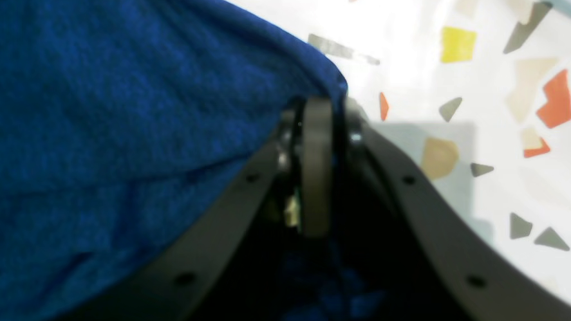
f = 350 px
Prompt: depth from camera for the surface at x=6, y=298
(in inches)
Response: Estimated at 5.3in.

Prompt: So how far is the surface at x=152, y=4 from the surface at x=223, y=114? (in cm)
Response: approx 3.9cm

